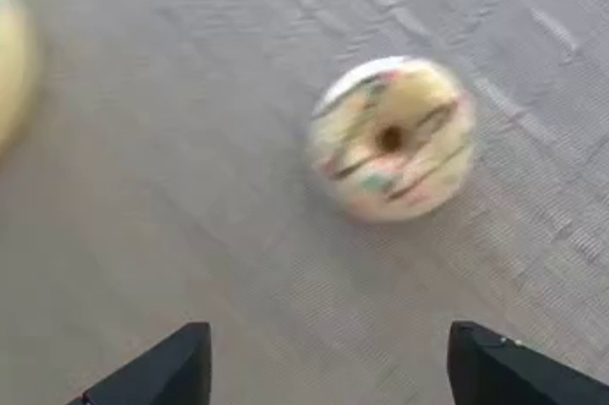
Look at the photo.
The yellow-frosted donut located at 393,115 — how wide is it in reality (centimeters)?
=> 4.7 centimeters
